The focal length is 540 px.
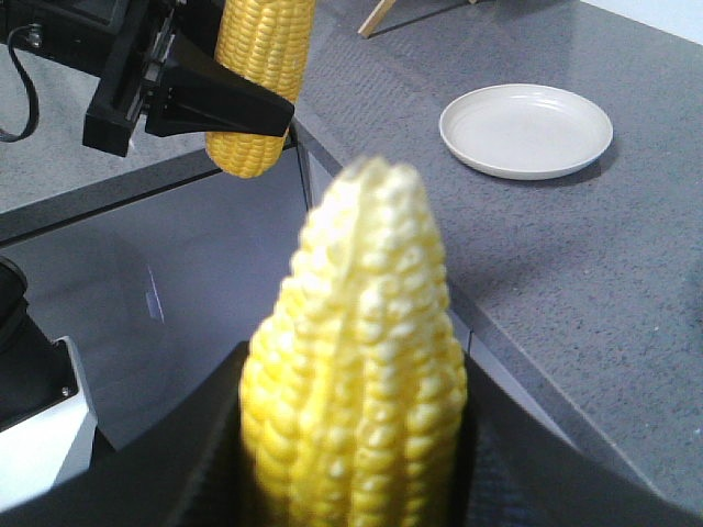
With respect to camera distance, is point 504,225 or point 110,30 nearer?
point 110,30

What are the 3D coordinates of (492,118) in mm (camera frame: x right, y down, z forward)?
(188, -175, 739)

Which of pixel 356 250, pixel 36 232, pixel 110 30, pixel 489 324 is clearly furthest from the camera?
pixel 36 232

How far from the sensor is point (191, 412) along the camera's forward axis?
0.085 metres

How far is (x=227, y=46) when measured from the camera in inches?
11.05

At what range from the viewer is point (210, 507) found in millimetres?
76

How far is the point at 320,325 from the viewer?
78mm

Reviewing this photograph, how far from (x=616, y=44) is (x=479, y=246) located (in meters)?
0.537

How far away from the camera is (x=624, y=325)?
1.615 ft

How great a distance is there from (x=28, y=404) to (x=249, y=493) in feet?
1.579

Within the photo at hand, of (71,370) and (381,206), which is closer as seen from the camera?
(381,206)

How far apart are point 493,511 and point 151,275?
2.771 feet

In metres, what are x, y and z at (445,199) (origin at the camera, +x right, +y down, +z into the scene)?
(0.109, -0.057, 0.650)

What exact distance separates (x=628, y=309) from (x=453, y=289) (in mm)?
160

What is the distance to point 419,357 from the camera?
80 mm

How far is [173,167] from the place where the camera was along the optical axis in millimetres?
752

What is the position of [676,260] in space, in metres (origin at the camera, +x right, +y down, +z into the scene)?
(0.322, 0.014, 0.548)

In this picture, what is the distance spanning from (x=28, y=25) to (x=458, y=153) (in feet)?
1.629

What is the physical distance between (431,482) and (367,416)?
1.7cm

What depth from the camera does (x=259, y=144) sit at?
0.316 meters

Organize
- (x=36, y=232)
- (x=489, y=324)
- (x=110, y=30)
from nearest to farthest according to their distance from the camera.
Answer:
(x=110, y=30) → (x=489, y=324) → (x=36, y=232)

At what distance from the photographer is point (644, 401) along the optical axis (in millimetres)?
436

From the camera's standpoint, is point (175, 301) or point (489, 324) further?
point (175, 301)
